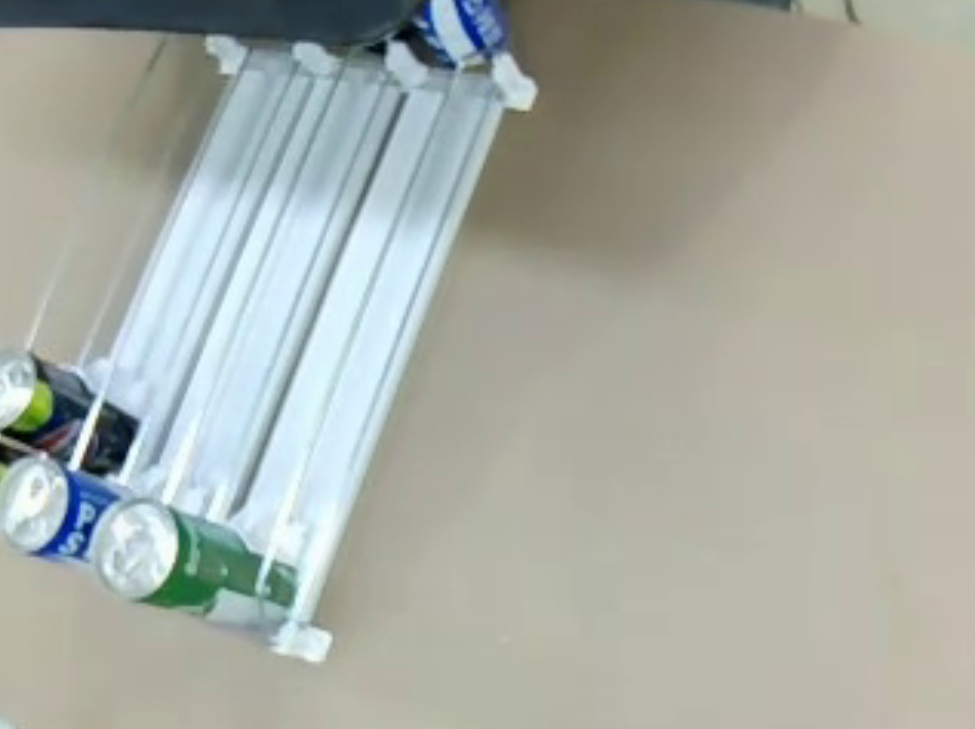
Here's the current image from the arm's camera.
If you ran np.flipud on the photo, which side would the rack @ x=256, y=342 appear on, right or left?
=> left
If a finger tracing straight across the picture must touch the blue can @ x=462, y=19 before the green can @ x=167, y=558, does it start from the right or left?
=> right
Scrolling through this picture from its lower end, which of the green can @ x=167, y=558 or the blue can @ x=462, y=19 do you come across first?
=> the green can
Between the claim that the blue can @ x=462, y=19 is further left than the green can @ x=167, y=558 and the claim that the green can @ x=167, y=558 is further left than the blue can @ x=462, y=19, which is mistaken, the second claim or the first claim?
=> the first claim
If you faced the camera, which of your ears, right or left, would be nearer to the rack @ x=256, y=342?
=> right
